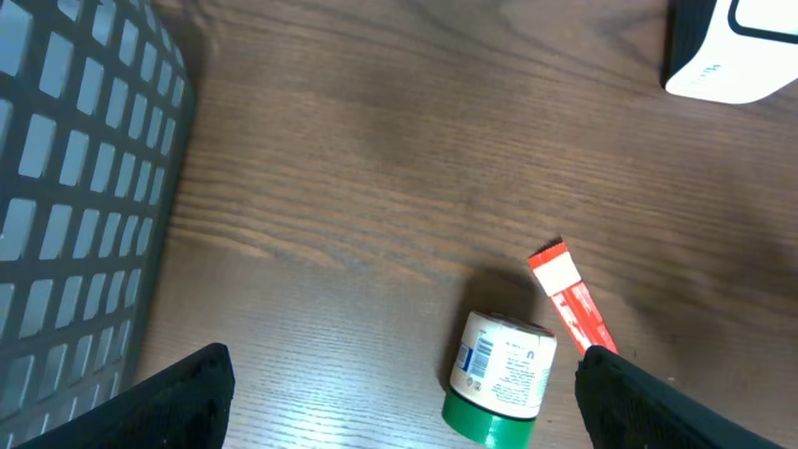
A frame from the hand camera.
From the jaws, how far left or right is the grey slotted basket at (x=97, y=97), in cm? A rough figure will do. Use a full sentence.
Seen from the wrist camera, the grey slotted basket at (x=97, y=97) is offset from the fingertips by 15 cm to the left.
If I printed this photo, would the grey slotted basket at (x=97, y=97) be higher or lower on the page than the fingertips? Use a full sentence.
The grey slotted basket at (x=97, y=97) is higher in the photo.
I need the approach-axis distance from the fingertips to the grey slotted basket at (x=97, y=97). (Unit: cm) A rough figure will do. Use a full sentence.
In the gripper's forward direction, the gap from the tips to the grey slotted basket at (x=97, y=97) measures 14 cm.
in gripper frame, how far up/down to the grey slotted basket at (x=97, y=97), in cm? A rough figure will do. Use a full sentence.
For the arm to point straight at the grey slotted basket at (x=97, y=97), its up/down shift in the gripper frame is 4 cm up.
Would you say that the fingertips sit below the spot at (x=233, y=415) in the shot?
No.
